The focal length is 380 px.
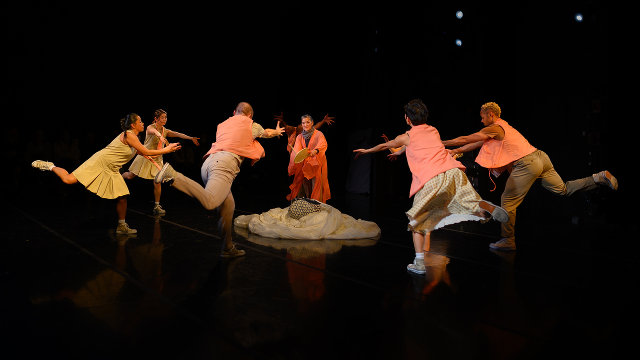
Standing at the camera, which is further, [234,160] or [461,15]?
[461,15]

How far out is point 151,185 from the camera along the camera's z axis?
9492 mm

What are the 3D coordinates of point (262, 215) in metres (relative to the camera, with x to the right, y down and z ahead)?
(-0.71, 0.44, 4.70)

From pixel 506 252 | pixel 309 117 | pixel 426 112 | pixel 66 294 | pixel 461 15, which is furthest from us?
pixel 461 15

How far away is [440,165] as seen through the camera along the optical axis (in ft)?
9.53

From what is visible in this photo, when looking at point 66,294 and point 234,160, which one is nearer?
point 66,294

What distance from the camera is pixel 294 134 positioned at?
5.44m

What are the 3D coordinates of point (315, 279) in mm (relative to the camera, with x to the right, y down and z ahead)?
(-36, 742, 2818)

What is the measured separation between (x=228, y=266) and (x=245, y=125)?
1.21 metres

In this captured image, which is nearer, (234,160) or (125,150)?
(234,160)

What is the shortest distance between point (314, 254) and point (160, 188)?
126 inches

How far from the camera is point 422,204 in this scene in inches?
114

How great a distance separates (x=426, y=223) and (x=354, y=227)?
1481 mm

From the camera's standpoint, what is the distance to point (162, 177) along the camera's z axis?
8.40ft

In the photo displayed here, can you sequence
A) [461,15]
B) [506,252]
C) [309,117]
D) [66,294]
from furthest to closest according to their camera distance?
[461,15] → [309,117] → [506,252] → [66,294]

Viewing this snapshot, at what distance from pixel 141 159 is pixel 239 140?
3.18 m

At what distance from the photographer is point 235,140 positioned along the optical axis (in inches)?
127

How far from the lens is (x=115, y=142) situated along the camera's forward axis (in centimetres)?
423

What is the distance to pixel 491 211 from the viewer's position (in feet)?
8.97

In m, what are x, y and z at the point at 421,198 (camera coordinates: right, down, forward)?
(0.79, 0.14, 2.95)

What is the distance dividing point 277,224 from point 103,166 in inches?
79.8

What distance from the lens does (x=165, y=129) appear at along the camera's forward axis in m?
5.65

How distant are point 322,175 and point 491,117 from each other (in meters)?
2.29
